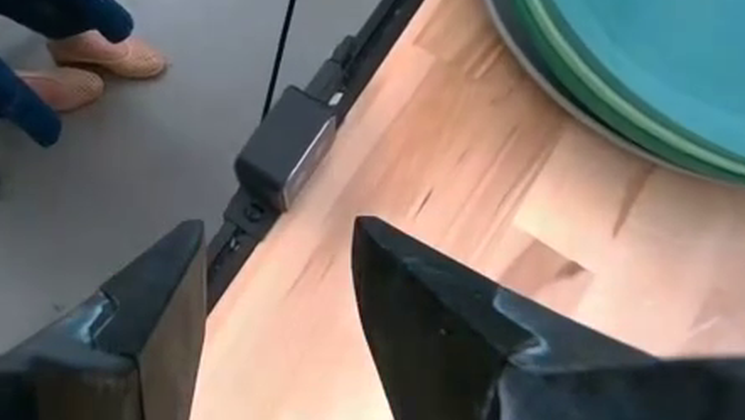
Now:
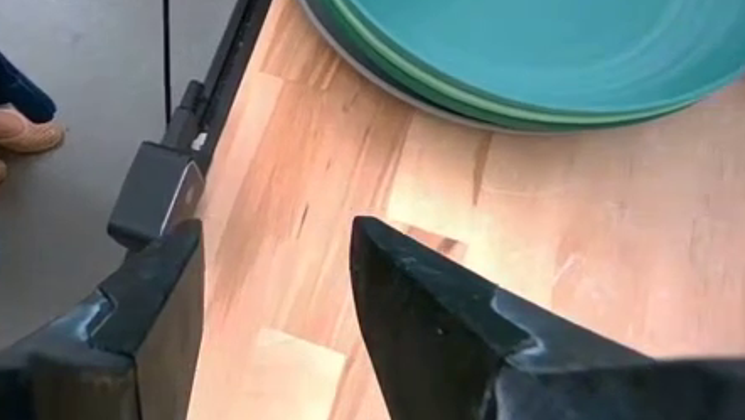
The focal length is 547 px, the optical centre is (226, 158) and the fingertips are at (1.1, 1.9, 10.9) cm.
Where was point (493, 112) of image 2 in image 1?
[662, 141]
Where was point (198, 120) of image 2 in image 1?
[342, 78]
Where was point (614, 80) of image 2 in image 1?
out of view
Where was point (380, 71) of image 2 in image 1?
[545, 68]
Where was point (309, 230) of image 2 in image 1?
[427, 215]
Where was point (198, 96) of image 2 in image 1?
[349, 53]
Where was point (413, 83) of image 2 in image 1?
[582, 91]
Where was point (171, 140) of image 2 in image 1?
[314, 91]
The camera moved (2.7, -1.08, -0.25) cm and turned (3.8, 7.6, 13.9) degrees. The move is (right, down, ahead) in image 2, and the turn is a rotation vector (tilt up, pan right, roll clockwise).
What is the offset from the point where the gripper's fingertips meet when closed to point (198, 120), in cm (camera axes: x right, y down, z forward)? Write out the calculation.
In image 1: (342, 78)
Lens distortion: small
Corrected for the turn = (342, 78) rotated by (-3.8, -7.6, -13.9) degrees = (250, 99)
Parallax in x = 250 - 198 = 52 px
Pixels from centre = 250 - 226 = 24 px
Depth = (focal length × move right - pixels from centre × move ahead) / parallax = (547 × 2.7 - 24 × (-0.25)) / 52 = (1476.9 - (-6)) / 52 = 1482.9 / 52 = 28.5 cm
Right of the camera = (x - centre x) × depth / focal length = (198 - 226) × 28.5 / 547 = -1.5 cm
Down from the camera = (y - centre y) × depth / focal length = (120 - 158) × 28.5 / 547 = -2.0 cm
Offset = (right, down, depth) - fingertips = (-1.5, -2.0, 28.5) - (1.1, 1.9, 10.9) = (-2.6, -3.9, 17.6) cm
Between the fingers? no
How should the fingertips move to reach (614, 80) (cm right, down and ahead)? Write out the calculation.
In image 1: out of view, so can't triangulate
Estimated depth ≈ 27.0 cm
Right of the camera ≈ 19.4 cm
Down from the camera ≈ -3.9 cm
Offset = (right, down, depth) - fingertips = (19.4, -3.9, 27.0) - (1.1, 1.9, 10.9) = (18.3, -5.8, 16.1) cm
Between the fingers? no
